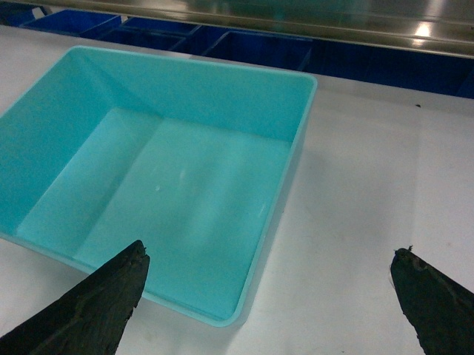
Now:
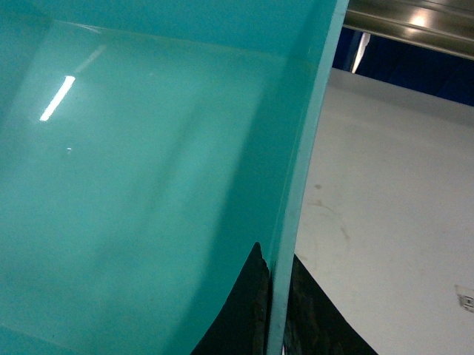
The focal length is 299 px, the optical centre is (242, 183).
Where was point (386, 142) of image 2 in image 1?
[346, 120]
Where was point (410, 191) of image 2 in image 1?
[367, 154]
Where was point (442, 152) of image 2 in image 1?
[395, 123]
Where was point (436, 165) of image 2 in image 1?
[390, 133]
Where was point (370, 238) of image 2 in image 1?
[331, 192]
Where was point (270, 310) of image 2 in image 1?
on the gripper
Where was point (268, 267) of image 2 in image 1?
on the gripper
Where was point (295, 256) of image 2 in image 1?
on the gripper
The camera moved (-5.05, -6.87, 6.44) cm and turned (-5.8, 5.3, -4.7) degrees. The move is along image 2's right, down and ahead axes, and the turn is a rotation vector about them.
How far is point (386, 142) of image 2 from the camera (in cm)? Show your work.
In image 1: (346, 120)
Lens distortion: small
Corrected for the turn = (346, 120) rotated by (5.8, -5.3, 4.7) degrees = (324, 98)
Parallax in x = 324 − 386 = -62 px
Pixels from centre = 324 − 242 = 82 px
Depth = (focal length × move right − pixels from centre × move ahead) / parallax = (299 × (-5.05) − 82 × 6.44) / (-62) = (-1509.95 − 528.08) / (-62) = -2038.03 / (-62) = 32.9 cm
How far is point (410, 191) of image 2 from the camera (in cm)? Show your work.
In image 1: (367, 154)
Lens distortion: small
Corrected for the turn = (367, 154) rotated by (5.8, -5.3, 4.7) degrees = (340, 134)
Parallax in x = 340 − 410 = -70 px
Pixels from centre = 340 − 242 = 98 px
Depth = (focal length × move right − pixels from centre × move ahead) / parallax = (299 × (-5.05) − 98 × 6.44) / (-70) = (-1509.95 − 631.12) / (-70) = -2141.07 / (-70) = 30.6 cm
